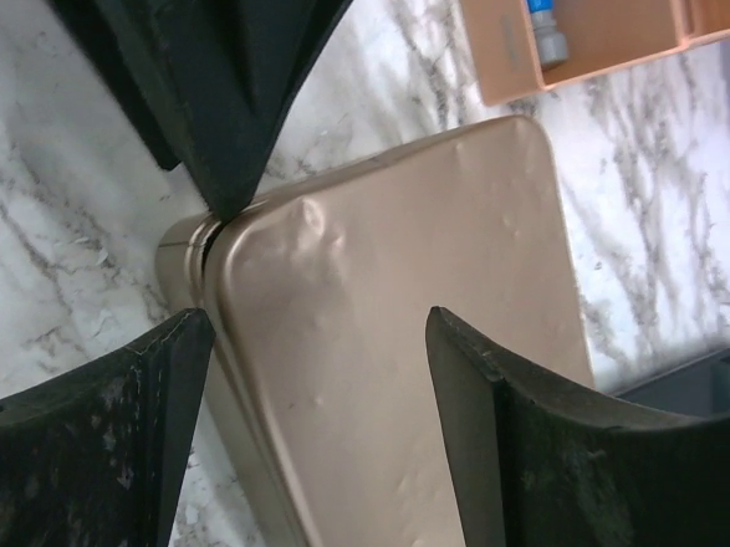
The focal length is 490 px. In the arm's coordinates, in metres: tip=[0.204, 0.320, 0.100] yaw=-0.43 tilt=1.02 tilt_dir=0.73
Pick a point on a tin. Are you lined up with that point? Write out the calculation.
Tin: at (406, 327)
Going straight down, the gripper lands at: (295, 316)
Offset right in the image ≈ 0.049 m
Offset up in the image ≈ -0.007 m
Image right, in the arm's axes = (cos(yaw), sin(yaw)) = (cos(-0.43), sin(-0.43)) = (0.909, -0.417)
Image up, in the arm's axes = (-sin(yaw), cos(yaw)) = (0.417, 0.909)
Move = offset right × image right + offset up × image up = 0.049 × (0.909, -0.417) + (-0.007) × (0.417, 0.909) = (0.042, -0.027) m
Target = tip + move = (0.204, 0.320) + (0.042, -0.027) = (0.246, 0.293) m
Length of the move = √(0.042² + (-0.027)²) = 0.050 m
Lined up (within 0.02 m)? 0.050 ≥ 0.02, so no
